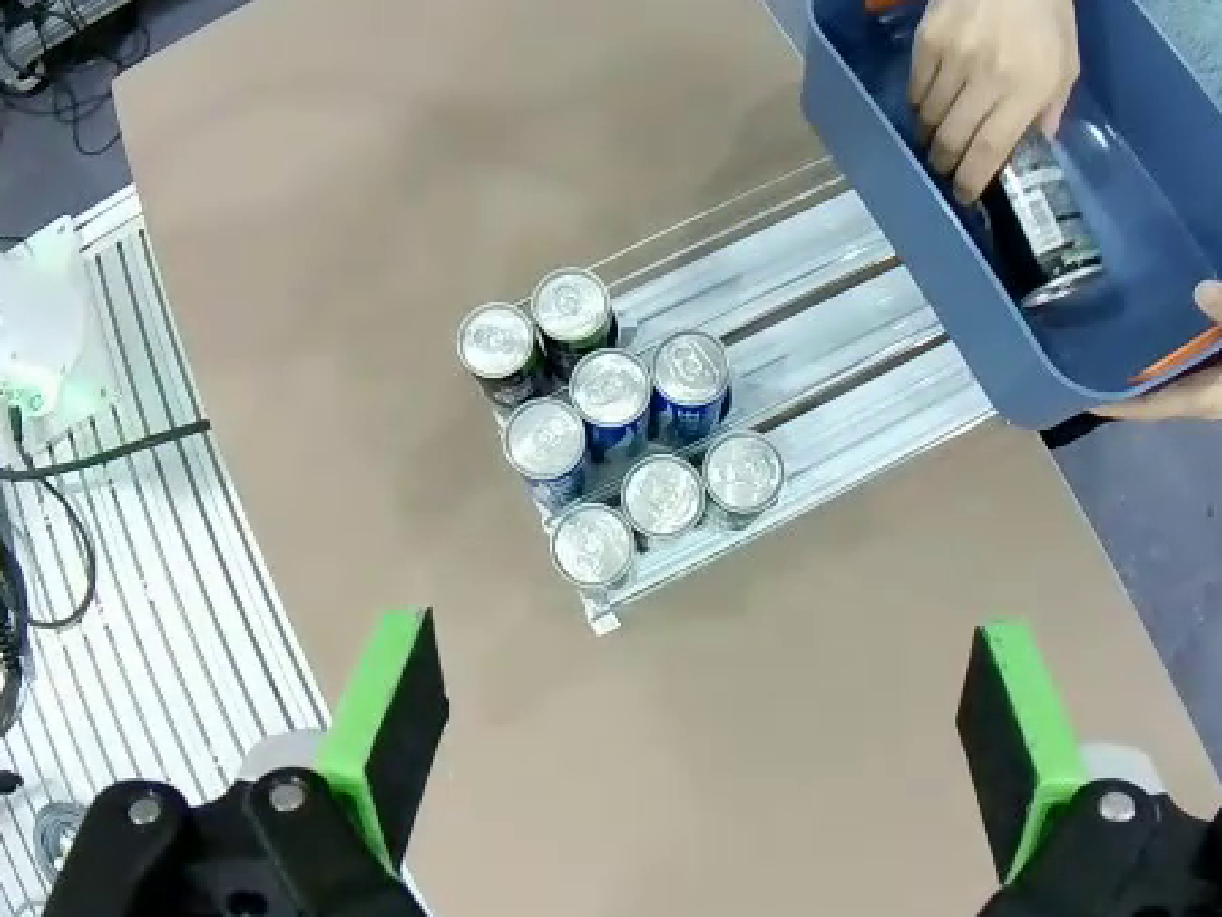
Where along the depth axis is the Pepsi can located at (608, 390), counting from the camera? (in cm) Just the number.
61.1
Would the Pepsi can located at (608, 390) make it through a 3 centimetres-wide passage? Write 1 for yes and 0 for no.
0
